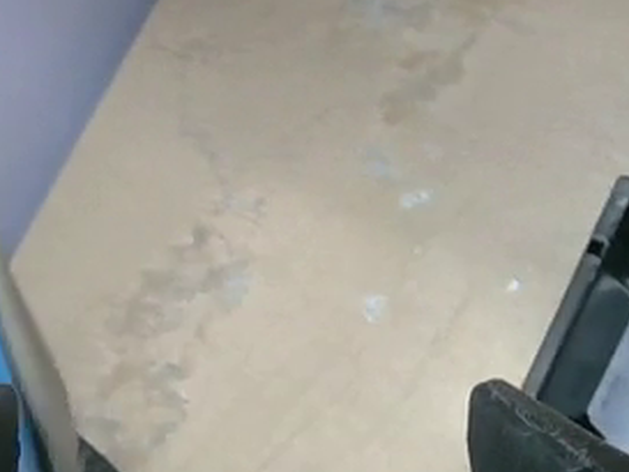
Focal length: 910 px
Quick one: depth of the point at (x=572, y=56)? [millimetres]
Approx. 532 millimetres
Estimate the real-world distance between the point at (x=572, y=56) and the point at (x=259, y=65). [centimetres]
Approx. 23.0 centimetres
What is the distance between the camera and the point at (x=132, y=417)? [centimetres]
Approx. 61.0 centimetres
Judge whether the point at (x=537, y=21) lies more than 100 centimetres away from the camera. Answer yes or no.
No
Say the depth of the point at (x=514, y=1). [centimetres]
Approx. 56.7 centimetres
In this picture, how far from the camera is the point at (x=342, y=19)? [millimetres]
Approx. 639 millimetres
